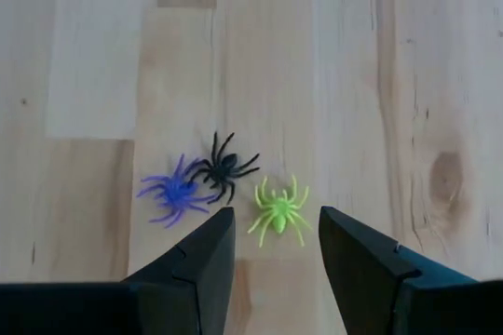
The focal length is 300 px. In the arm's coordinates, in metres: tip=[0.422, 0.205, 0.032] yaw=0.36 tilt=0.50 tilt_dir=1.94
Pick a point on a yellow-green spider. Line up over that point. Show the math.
Yellow-green spider: at (278, 206)
Where the gripper would land: (275, 217)
Offset right in the picture ≈ 0.002 m
Offset up in the picture ≈ 0.006 m
Picture right, in the arm's axes = (cos(yaw), sin(yaw)) = (cos(0.36), sin(0.36)) = (0.936, 0.352)
Picture up, in the arm's axes = (-sin(yaw), cos(yaw)) = (-0.352, 0.936)
Move = offset right × picture right + offset up × picture up = 0.002 × (0.936, 0.352) + 0.006 × (-0.352, 0.936) = (0.000, 0.006) m
Goal = tip + move = (0.422, 0.205) + (0.000, 0.006) = (0.422, 0.211) m
Length of the move = √(0.000² + 0.006²) = 0.006 m
Lined up before moving (within 0.02 m)? 0.006 < 0.02, so yes
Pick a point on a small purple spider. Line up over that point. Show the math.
Small purple spider: at (179, 189)
Where the gripper would land: (275, 217)
Offset right in the picture ≈ -0.045 m
Offset up in the picture ≈ 0.013 m
Picture right, in the arm's axes = (cos(yaw), sin(yaw)) = (cos(0.36), sin(0.36)) = (0.936, 0.352)
Picture up, in the arm's axes = (-sin(yaw), cos(yaw)) = (-0.352, 0.936)
Move = offset right × picture right + offset up × picture up = -0.045 × (0.936, 0.352) + 0.013 × (-0.352, 0.936) = (-0.047, -0.004) m
Goal = tip + move = (0.422, 0.205) + (-0.047, -0.004) = (0.375, 0.201) m
Length of the move = √((-0.047)² + (-0.004)²) = 0.047 m
Lined up before moving (within 0.02 m)? 0.047 ≥ 0.02, so no
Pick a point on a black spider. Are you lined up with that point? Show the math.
Black spider: at (221, 170)
Where the gripper would land: (275, 217)
Offset right in the picture ≈ -0.026 m
Offset up in the picture ≈ 0.023 m
Picture right, in the arm's axes = (cos(yaw), sin(yaw)) = (cos(0.36), sin(0.36)) = (0.936, 0.352)
Picture up, in the arm's axes = (-sin(yaw), cos(yaw)) = (-0.352, 0.936)
Move = offset right × picture right + offset up × picture up = -0.026 × (0.936, 0.352) + 0.023 × (-0.352, 0.936) = (-0.032, 0.012) m
Goal = tip + move = (0.422, 0.205) + (-0.032, 0.012) = (0.390, 0.217) m
Length of the move = √((-0.032)² + 0.012²) = 0.034 m
Lined up (within 0.02 m)? 0.034 ≥ 0.02, so no
